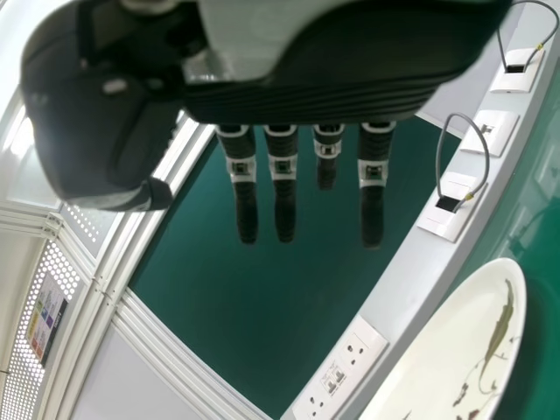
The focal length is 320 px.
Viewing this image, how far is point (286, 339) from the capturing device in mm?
659

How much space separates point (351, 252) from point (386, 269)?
8.6cm

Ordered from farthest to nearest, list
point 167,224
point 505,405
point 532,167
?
point 167,224, point 532,167, point 505,405

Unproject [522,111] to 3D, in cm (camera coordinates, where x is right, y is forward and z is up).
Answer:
(40.2, 45.9, 13.6)

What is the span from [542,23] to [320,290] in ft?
2.476

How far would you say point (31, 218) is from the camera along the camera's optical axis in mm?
878

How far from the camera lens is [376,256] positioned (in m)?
0.651

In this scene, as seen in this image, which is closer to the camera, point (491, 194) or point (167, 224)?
point (491, 194)

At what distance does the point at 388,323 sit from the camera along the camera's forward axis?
51.8 cm

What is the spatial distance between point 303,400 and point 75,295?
787 mm

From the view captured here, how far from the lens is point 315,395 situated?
0.540 metres

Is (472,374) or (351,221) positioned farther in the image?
(351,221)

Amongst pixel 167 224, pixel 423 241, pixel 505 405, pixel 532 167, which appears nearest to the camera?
pixel 505 405

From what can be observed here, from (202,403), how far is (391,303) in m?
0.532

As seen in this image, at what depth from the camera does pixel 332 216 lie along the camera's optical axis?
0.702 meters

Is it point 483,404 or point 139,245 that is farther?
point 139,245

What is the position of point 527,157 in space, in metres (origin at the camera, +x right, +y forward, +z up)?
(0.365, 0.413, 0.051)

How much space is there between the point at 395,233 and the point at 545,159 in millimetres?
367

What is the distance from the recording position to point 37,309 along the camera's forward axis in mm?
905

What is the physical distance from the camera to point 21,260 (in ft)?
3.002

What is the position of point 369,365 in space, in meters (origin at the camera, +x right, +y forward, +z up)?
(0.129, 0.478, -0.295)

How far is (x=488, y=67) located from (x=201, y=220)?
2.664ft

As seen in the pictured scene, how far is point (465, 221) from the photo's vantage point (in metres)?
0.477
